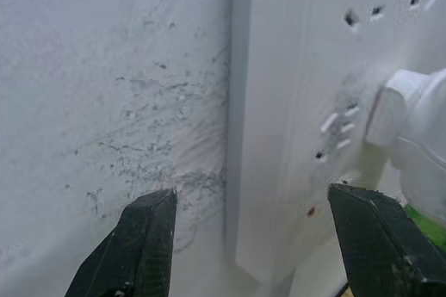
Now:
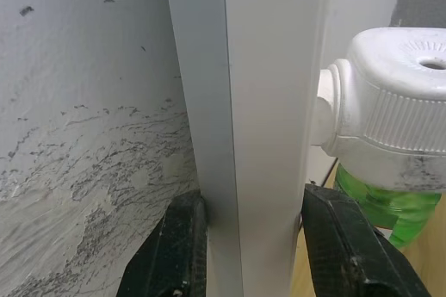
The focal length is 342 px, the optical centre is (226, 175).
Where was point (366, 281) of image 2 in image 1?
on the gripper
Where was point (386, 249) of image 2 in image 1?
on the gripper
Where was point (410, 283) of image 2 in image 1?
on the gripper
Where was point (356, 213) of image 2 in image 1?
on the gripper
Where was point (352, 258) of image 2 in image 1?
on the gripper
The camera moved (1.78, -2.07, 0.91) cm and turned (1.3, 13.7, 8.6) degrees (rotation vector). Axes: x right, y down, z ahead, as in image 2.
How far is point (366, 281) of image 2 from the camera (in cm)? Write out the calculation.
In image 1: it moves with the camera, so can't triangulate
Depth by eye ≈ 6.0 cm
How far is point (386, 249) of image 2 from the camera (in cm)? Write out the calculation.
In image 1: it moves with the camera, so can't triangulate
Depth by eye ≈ 6.7 cm
